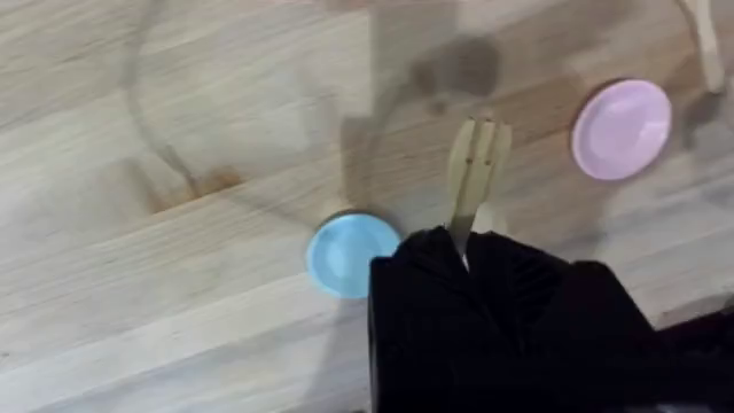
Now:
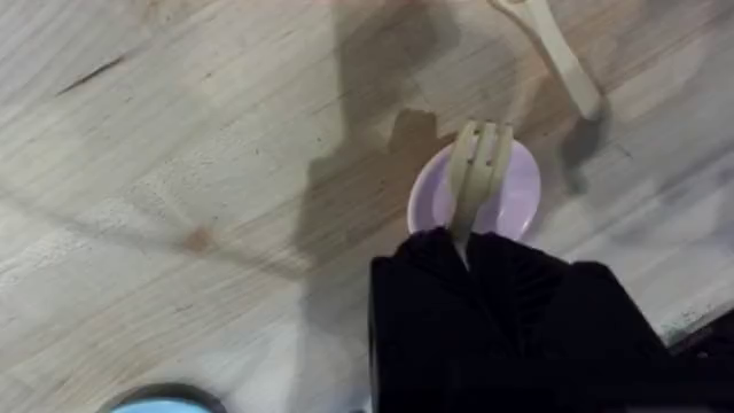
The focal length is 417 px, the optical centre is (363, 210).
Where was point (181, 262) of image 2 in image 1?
[422, 117]
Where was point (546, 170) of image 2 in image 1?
[672, 123]
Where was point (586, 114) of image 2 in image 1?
[712, 87]
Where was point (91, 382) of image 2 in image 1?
[333, 189]
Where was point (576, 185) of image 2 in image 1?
[689, 141]
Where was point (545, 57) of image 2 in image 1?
[695, 38]
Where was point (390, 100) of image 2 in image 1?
[588, 41]
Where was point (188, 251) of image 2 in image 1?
[429, 111]
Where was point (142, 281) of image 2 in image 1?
[395, 124]
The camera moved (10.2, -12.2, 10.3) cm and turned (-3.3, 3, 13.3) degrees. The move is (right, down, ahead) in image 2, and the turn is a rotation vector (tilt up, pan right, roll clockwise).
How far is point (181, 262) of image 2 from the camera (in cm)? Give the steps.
Same point in image 1: (422, 117)
Lens distortion: small
Without the rotation = (422, 117) rotated by (3.3, -3, -13.3) degrees = (375, 83)
Parallax in x = 375 - 181 = 194 px
Pixels from centre = 375 - 363 = 12 px
Depth = (focal length * move right - pixels from centre * move ahead) / parallax = (417 * 10.2 - 12 * 10.3) / 194 = (4253.4 - 123.6) / 194 = 4129.8 / 194 = 21.3 cm
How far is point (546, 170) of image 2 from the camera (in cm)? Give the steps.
Same point in image 1: (672, 123)
Lens distortion: small
Without the rotation = (672, 123) rotated by (3.3, -3, -13.3) degrees = (615, 36)
Parallax in y = 36 - 170 = -134 px
Pixels from centre = 36 - 210 = -174 px
Depth = (focal length * move down - pixels from centre * move ahead) / parallax = (417 * (-12.2) - (-174) * 10.3) / (-134) = (-5087.4 - (-1792.2)) / (-134) = -3295.2 / (-134) = 24.6 cm
